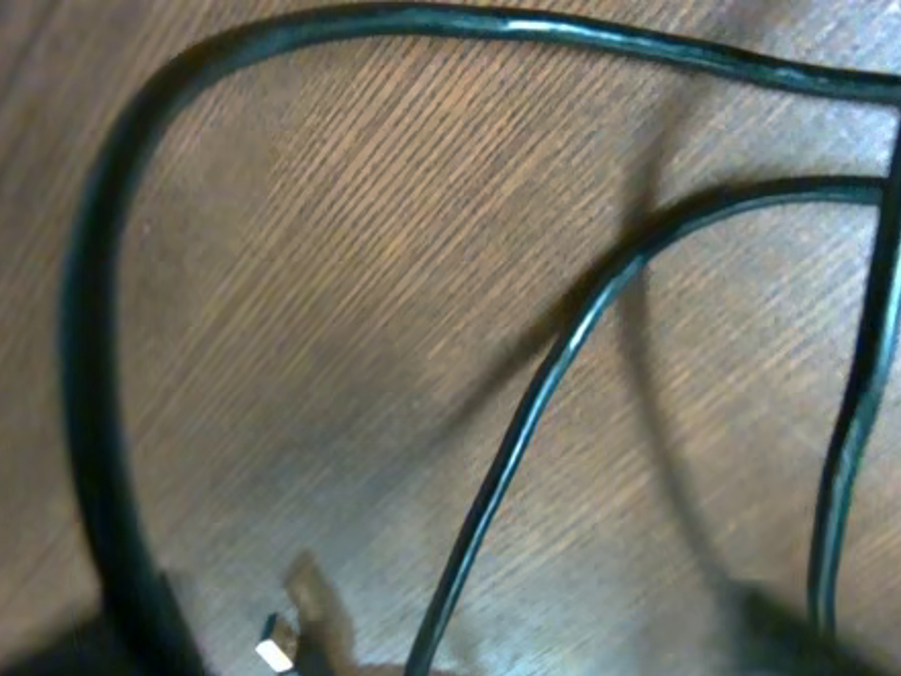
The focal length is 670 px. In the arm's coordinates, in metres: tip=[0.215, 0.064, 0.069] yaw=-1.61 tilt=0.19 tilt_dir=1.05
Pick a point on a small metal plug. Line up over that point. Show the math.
Small metal plug: pixel (280, 652)
Going straight down, the gripper lands at: (512, 402)
Gap right in the picture ~ -0.068 m
Gap up in the picture ~ -0.087 m
Picture right, in the arm's axes = (cos(yaw), sin(yaw)) = (cos(-1.61), sin(-1.61)) = (-0.039, -0.999)
Picture up, in the arm's axes = (-sin(yaw), cos(yaw)) = (0.999, -0.039)
Move = gap right * picture right + gap up * picture up = -0.068 * (-0.039, -0.999) + (-0.087) * (0.999, -0.039) = (-0.084, 0.071) m
Goal = tip + move = (0.215, 0.064) + (-0.084, 0.071) = (0.131, 0.135) m
Distance to move = sqrt((-0.084)**2 + 0.071**2) = 0.110 m
Lined up before moving (within 0.02 m)? 0.110 >= 0.02, so no
